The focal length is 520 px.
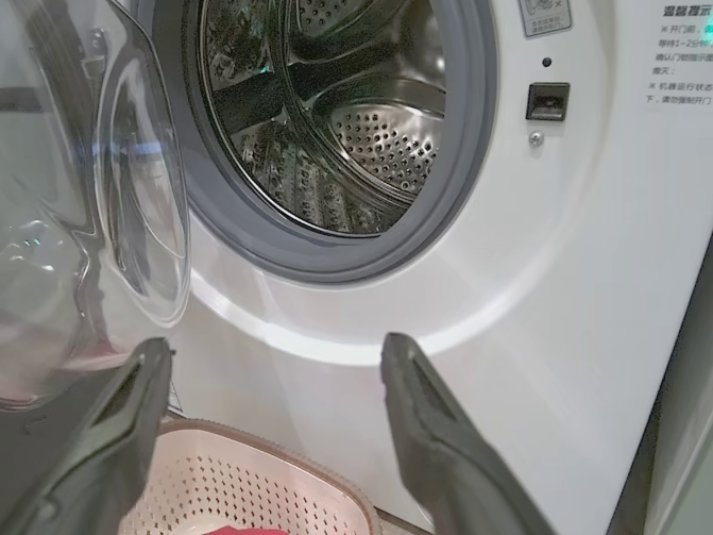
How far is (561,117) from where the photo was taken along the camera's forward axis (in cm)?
33.5

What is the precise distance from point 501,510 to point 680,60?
288mm

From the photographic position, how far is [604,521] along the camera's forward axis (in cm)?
45.9

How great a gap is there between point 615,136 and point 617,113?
0.53 inches

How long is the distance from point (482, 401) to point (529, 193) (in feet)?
0.596

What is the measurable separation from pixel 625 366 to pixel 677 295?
64mm

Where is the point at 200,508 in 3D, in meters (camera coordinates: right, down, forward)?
(-0.186, 0.291, 0.601)

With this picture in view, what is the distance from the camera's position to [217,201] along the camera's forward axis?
0.521 meters

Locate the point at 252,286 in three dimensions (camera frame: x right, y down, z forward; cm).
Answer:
(-11.1, 2.2, 54.7)

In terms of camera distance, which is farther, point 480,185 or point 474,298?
point 474,298

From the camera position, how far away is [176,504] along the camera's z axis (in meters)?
0.588

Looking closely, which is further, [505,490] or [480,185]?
[480,185]

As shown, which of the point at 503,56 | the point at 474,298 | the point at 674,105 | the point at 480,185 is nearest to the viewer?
the point at 674,105

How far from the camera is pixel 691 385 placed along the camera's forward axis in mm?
402

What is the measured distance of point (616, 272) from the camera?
13.81 inches

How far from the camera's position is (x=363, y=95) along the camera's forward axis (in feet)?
2.618

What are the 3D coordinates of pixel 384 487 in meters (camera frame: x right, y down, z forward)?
(0.029, 0.243, 0.583)

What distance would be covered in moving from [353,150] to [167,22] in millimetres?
403

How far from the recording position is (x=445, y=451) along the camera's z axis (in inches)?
3.13

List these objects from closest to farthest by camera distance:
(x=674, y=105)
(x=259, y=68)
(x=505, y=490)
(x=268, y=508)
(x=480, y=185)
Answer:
(x=505, y=490) < (x=674, y=105) < (x=480, y=185) < (x=268, y=508) < (x=259, y=68)

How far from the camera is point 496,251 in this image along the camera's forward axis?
40.1 cm

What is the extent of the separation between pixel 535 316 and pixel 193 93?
39.0 cm

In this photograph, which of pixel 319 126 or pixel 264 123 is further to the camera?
pixel 319 126
